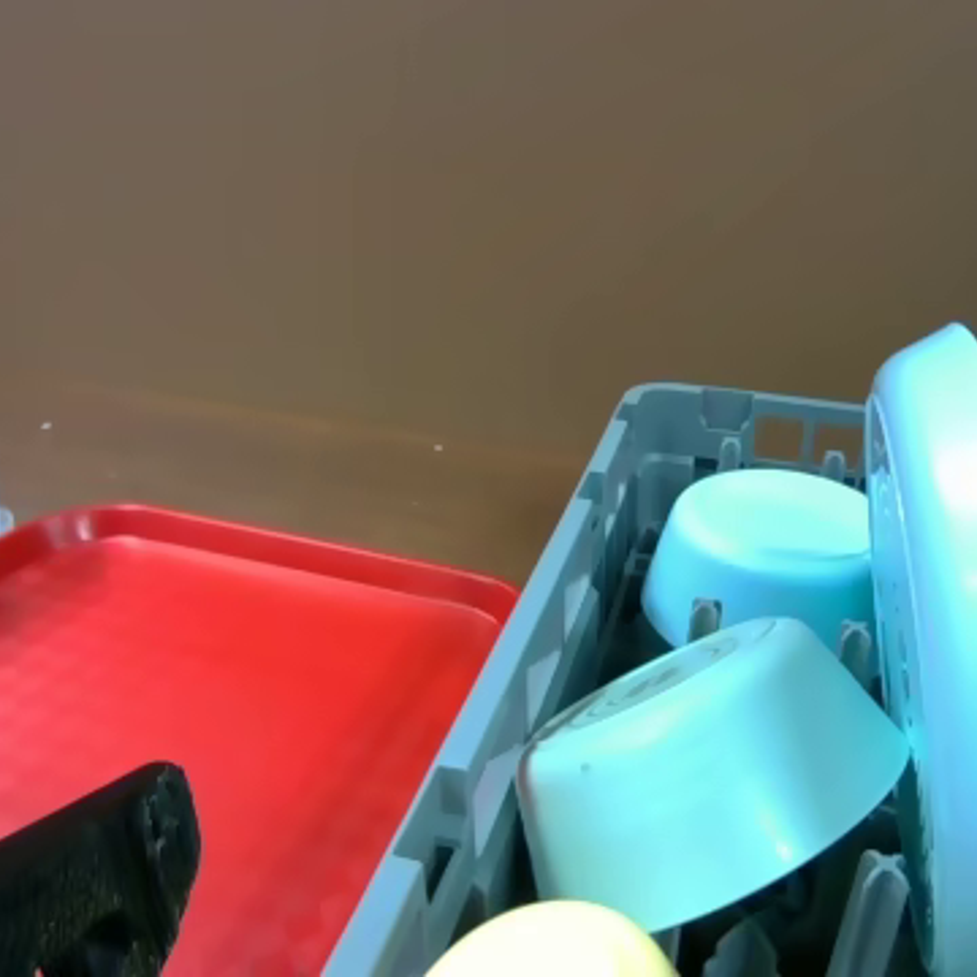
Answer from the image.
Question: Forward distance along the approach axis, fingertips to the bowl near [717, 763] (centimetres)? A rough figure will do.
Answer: 9 cm

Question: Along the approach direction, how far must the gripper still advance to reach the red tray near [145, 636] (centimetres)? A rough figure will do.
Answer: 28 cm

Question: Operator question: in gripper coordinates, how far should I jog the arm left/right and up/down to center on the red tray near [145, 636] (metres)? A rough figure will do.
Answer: 0.23 m to the left / 0.17 m down

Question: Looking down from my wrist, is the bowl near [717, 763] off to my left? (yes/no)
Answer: no

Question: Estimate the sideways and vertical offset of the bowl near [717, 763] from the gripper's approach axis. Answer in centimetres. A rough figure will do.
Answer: 2 cm to the right / 8 cm down

